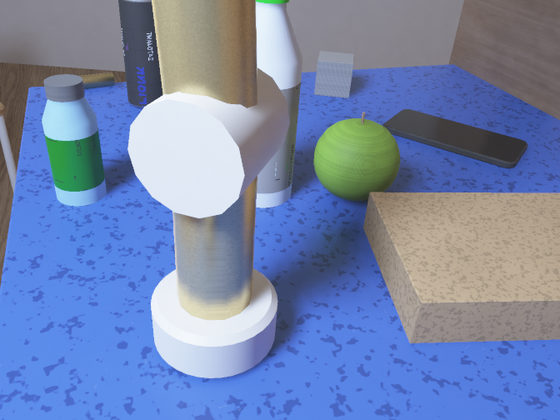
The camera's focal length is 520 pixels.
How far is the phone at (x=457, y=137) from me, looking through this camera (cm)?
Looks like 62.1 cm.
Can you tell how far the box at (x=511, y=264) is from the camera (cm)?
About 36.9 cm from the camera.
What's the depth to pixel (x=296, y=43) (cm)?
That's 42.2 cm.
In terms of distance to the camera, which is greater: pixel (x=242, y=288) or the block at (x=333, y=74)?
The block at (x=333, y=74) is the farther one.
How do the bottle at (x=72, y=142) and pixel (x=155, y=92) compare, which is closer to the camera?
Should be the bottle at (x=72, y=142).
